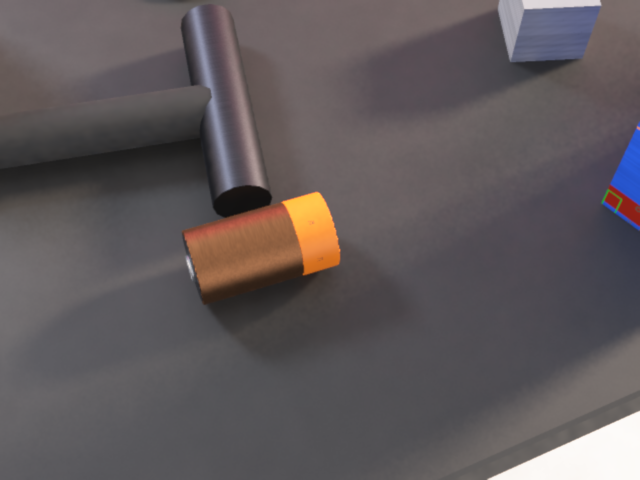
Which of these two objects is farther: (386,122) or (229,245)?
(386,122)

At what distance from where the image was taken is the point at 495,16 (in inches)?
20.24

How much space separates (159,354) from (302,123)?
0.137 meters

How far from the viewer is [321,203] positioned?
412 millimetres

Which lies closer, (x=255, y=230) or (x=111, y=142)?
(x=255, y=230)

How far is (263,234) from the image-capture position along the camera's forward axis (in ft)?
1.326

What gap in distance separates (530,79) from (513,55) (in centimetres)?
1.5

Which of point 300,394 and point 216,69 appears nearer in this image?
point 300,394

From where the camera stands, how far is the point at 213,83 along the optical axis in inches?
17.87

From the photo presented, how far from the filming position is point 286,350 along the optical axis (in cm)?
41.3

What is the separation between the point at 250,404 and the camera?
400 mm

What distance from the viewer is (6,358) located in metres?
0.409

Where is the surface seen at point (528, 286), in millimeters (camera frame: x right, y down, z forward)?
(92, 21, 430)

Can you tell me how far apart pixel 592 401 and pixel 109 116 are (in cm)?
24.6

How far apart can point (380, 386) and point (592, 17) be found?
212 mm

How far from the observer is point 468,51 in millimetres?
501

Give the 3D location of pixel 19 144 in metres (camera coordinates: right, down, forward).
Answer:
(-0.136, -0.043, 0.441)
